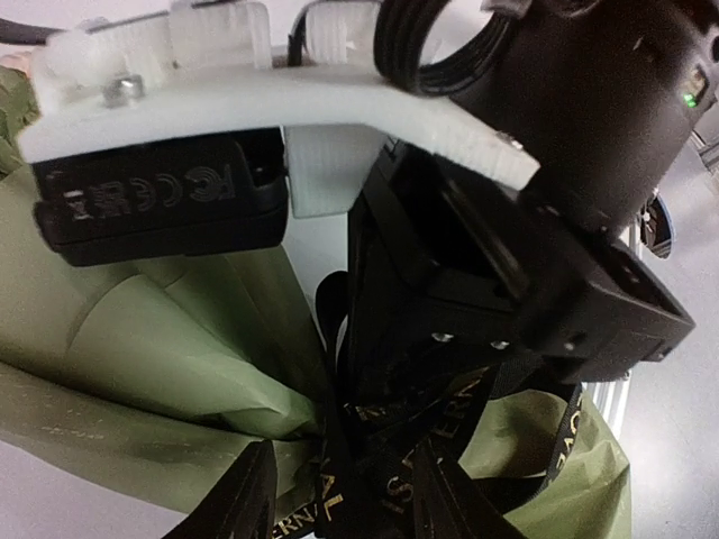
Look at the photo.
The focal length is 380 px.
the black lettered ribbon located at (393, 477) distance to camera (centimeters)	11.3
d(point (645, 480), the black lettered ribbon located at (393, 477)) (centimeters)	26.7
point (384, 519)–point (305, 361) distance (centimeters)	6.8
